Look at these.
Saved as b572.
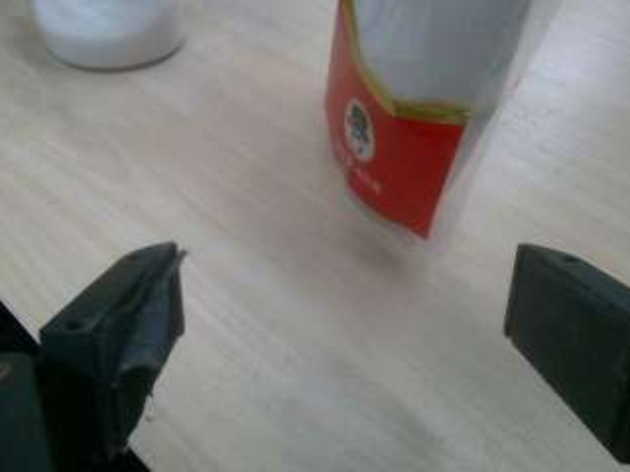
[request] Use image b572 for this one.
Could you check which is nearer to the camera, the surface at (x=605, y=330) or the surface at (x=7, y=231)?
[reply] The surface at (x=605, y=330).
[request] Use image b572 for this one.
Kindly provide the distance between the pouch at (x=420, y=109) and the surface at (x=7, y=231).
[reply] 0.155 meters.
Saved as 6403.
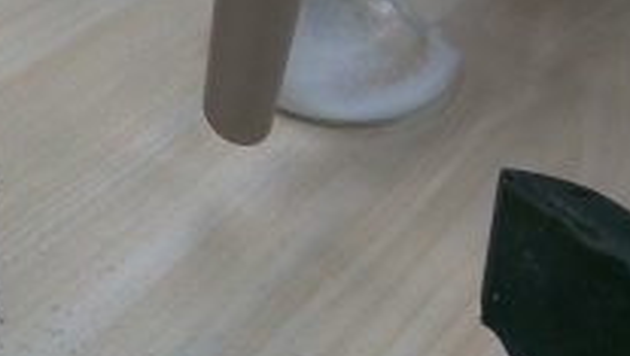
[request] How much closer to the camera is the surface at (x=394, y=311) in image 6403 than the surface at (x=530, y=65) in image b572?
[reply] 0.110 meters.
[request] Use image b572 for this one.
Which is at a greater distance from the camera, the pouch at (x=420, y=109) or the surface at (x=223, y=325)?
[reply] The surface at (x=223, y=325).
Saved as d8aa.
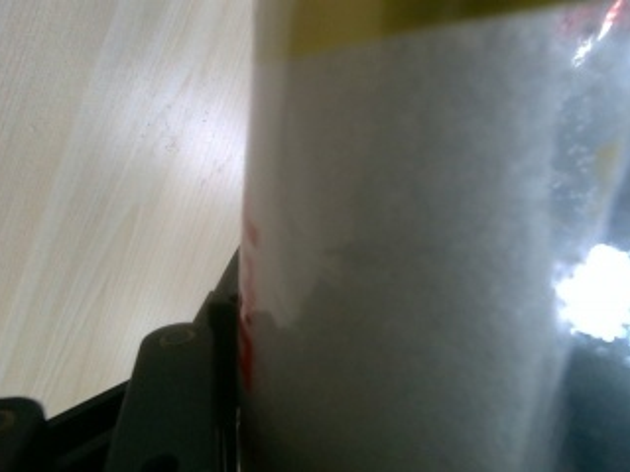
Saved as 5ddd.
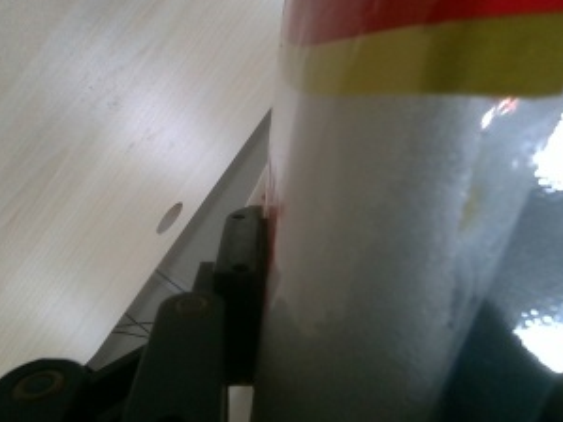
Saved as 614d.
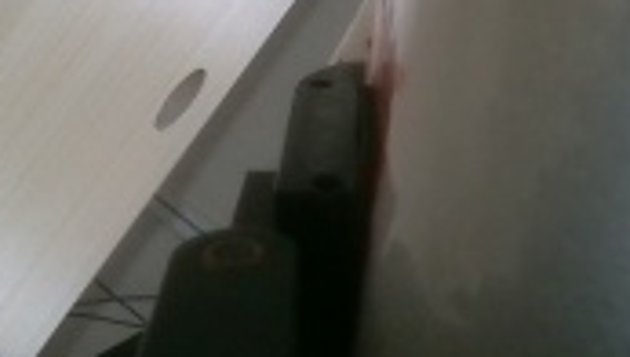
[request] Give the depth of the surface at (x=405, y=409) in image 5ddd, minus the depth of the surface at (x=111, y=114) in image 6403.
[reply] -0.118 meters.
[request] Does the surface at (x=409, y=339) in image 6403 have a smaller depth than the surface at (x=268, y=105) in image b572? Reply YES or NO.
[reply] YES.
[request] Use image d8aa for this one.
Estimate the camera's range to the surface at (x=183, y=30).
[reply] 0.256 meters.
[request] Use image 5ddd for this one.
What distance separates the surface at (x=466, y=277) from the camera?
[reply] 0.058 meters.
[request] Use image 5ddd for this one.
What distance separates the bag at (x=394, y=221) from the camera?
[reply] 0.057 meters.
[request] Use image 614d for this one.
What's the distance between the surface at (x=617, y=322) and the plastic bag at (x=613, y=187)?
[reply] 0.011 meters.
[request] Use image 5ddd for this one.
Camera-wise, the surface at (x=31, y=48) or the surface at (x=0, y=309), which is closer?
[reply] The surface at (x=31, y=48).
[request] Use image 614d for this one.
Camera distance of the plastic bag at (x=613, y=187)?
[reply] 0.056 meters.
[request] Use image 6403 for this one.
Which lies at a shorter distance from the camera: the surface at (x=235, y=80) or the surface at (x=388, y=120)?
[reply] The surface at (x=235, y=80).
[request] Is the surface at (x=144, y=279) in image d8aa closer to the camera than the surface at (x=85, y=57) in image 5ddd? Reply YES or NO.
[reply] NO.
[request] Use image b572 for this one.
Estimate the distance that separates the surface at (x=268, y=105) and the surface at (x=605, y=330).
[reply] 0.185 meters.
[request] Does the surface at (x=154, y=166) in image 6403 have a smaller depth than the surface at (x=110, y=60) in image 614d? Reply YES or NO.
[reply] YES.
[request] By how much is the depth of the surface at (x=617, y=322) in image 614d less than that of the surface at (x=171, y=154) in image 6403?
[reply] 0.117 meters.
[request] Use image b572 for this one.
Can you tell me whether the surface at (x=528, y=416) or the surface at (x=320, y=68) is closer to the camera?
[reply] The surface at (x=528, y=416).
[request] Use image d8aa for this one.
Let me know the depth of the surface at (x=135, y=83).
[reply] 0.234 meters.
